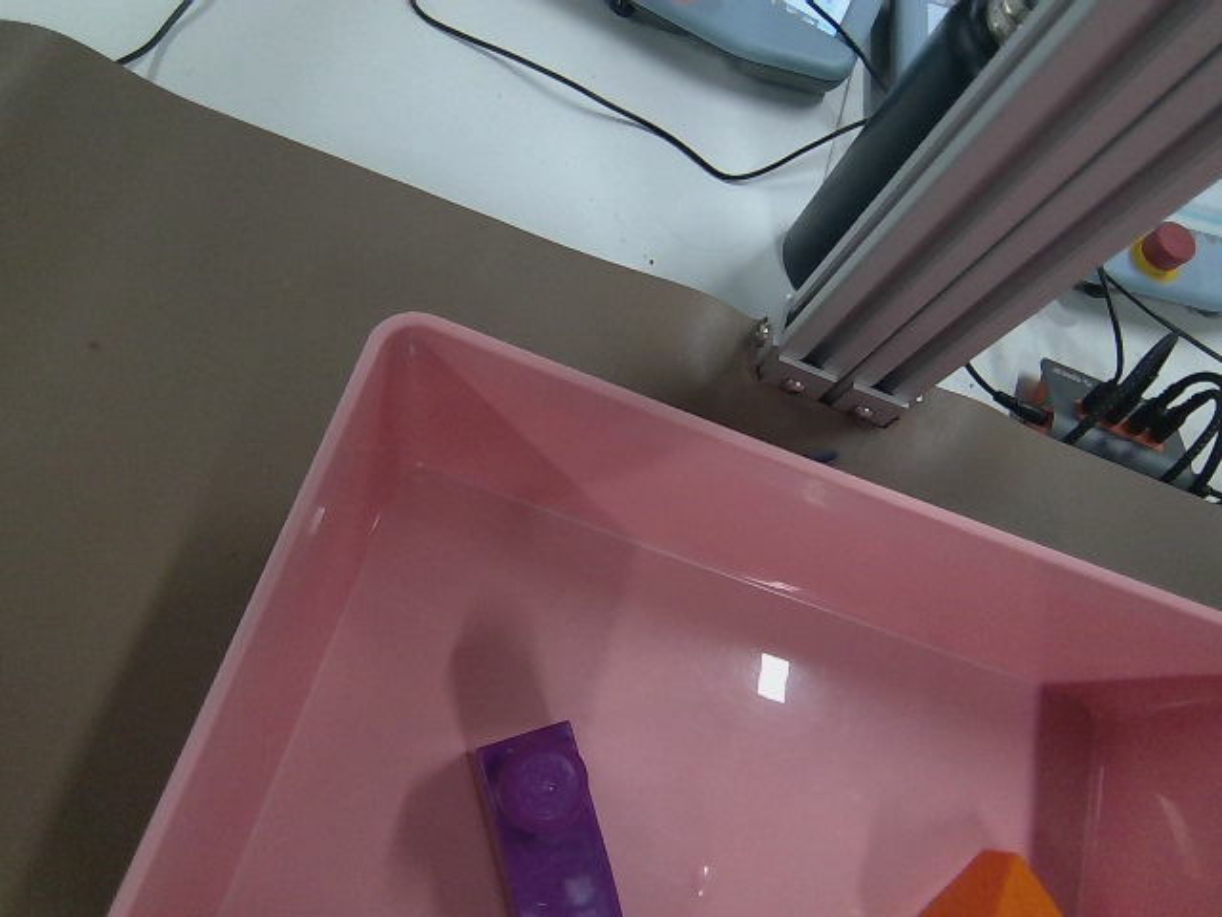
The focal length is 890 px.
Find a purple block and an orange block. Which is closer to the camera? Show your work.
Purple block: at (531, 778), depth ≈ 26.5 cm
Orange block: at (999, 887), depth ≈ 30.9 cm
Depths: 26.5 < 30.9
Closer: purple block
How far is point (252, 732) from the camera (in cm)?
24.7
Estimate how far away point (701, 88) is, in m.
0.58
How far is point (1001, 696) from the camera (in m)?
0.36
